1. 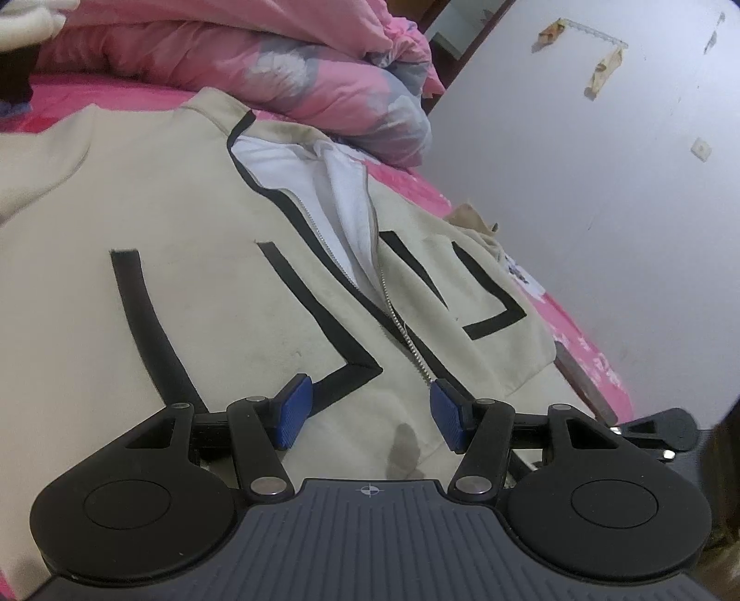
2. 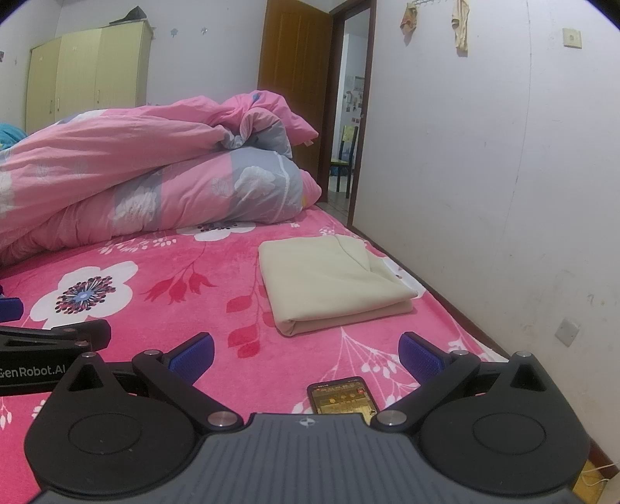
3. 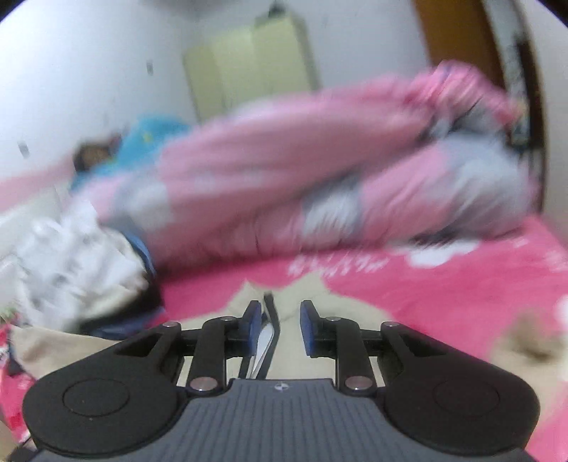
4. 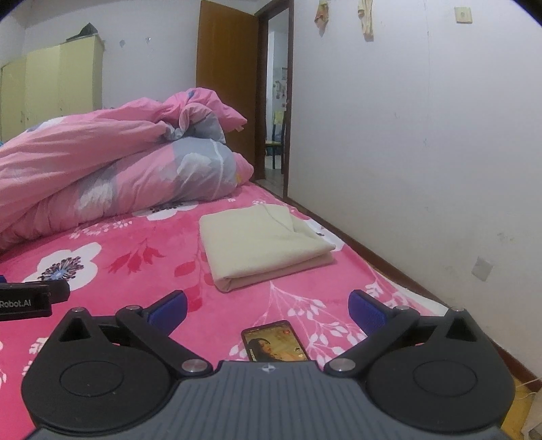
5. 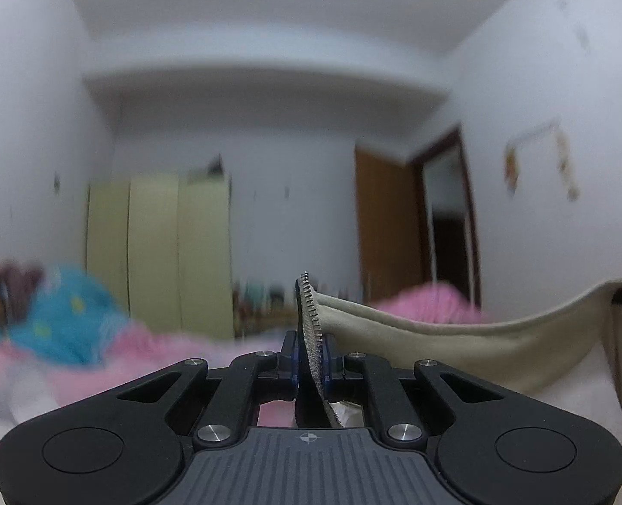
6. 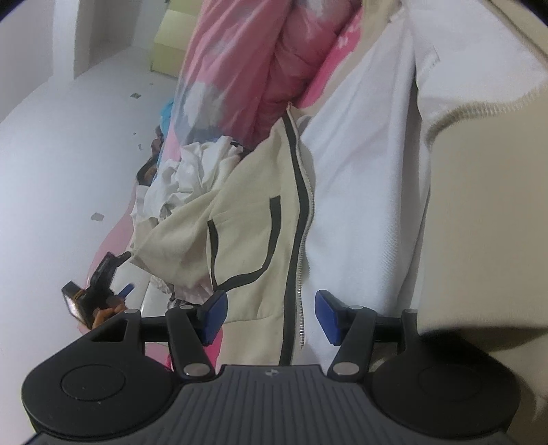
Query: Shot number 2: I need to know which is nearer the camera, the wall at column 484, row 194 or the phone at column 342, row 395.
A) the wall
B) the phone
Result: B) the phone
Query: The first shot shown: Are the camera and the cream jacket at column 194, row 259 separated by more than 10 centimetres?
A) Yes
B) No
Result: A) Yes
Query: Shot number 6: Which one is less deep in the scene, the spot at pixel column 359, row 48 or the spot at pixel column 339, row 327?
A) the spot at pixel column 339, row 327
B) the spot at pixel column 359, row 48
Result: A) the spot at pixel column 339, row 327
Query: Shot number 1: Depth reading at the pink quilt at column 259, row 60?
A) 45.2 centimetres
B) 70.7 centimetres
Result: A) 45.2 centimetres
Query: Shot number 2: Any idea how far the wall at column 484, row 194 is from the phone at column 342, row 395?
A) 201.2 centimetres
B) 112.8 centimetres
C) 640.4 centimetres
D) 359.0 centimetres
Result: B) 112.8 centimetres
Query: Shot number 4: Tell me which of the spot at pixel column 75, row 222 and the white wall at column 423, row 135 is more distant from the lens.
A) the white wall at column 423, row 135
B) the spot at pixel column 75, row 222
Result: A) the white wall at column 423, row 135
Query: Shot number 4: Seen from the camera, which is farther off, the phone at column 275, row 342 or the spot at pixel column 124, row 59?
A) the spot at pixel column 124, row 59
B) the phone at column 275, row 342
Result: A) the spot at pixel column 124, row 59
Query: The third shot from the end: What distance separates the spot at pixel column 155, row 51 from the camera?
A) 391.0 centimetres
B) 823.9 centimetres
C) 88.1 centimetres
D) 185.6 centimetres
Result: D) 185.6 centimetres
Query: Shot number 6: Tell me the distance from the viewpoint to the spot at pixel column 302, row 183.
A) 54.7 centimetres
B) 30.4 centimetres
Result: B) 30.4 centimetres
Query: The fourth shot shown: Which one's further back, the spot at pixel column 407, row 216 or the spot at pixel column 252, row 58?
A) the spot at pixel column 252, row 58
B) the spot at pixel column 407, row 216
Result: A) the spot at pixel column 252, row 58
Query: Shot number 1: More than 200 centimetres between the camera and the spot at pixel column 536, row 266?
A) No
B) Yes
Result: A) No
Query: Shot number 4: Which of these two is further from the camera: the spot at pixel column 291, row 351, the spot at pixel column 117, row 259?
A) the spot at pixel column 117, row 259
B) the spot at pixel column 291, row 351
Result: A) the spot at pixel column 117, row 259
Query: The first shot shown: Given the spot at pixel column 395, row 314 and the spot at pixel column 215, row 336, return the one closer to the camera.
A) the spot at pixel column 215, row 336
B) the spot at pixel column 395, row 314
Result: A) the spot at pixel column 215, row 336
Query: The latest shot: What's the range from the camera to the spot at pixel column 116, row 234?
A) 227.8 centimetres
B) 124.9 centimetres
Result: B) 124.9 centimetres
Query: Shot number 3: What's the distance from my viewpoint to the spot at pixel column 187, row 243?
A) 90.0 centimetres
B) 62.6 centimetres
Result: B) 62.6 centimetres
